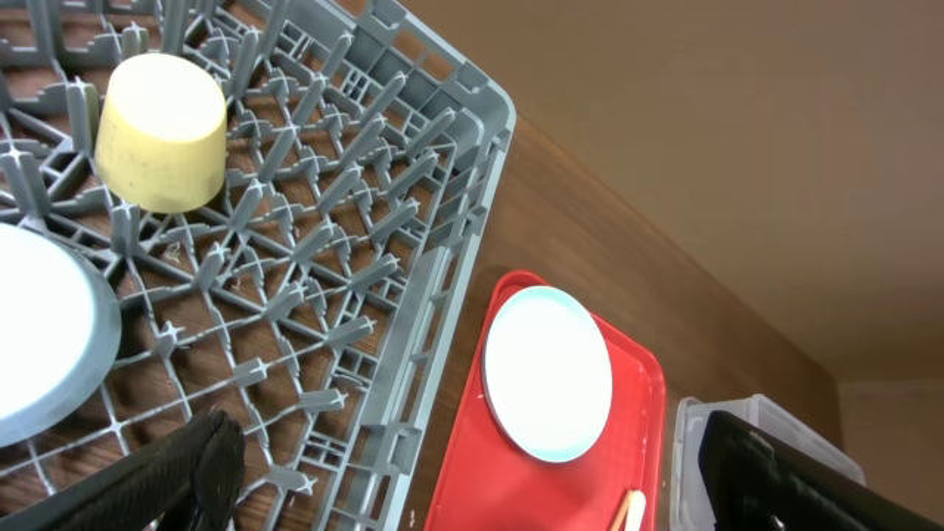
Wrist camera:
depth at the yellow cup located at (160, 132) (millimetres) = 261
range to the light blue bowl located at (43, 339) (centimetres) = 22.7
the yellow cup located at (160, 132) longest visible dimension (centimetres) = 10.2
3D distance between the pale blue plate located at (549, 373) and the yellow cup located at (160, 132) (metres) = 0.415
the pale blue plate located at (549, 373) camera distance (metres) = 0.526
